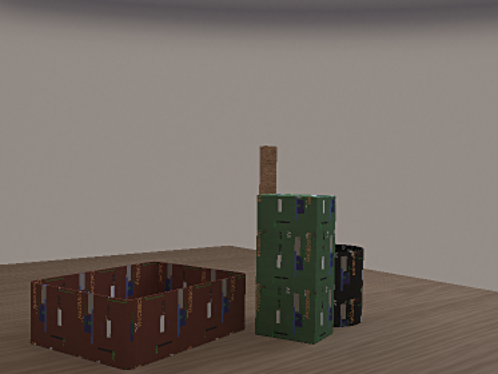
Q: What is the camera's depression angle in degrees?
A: around 1 deg
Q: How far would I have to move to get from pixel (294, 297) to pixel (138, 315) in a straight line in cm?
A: around 19 cm
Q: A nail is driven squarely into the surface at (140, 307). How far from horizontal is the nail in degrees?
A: around 0 deg
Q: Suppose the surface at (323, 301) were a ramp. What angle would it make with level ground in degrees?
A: around 90 deg
